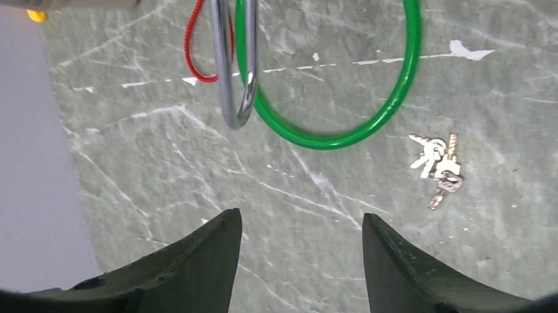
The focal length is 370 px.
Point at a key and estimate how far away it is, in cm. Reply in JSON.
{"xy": [434, 146], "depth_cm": 31.7}
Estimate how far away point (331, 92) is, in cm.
35.0
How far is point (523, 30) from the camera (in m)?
0.27
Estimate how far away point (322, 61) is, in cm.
34.6
